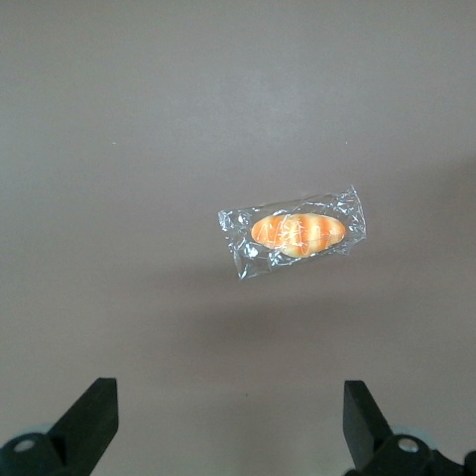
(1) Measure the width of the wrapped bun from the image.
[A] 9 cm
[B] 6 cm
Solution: B
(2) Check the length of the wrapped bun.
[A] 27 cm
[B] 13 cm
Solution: B
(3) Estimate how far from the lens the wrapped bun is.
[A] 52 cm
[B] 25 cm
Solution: A
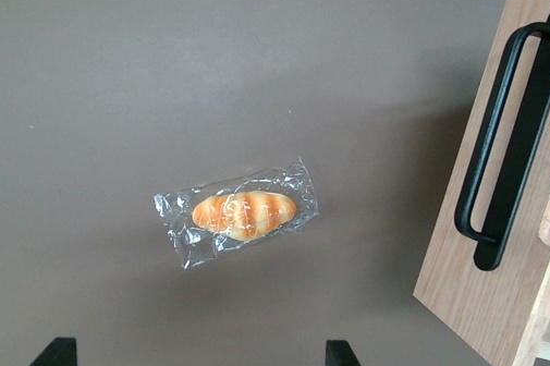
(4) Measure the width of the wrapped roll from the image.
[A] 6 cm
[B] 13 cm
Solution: A
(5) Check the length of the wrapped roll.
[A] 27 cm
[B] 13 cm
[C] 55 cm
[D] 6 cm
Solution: B
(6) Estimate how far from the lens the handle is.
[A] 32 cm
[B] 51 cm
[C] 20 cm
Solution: A
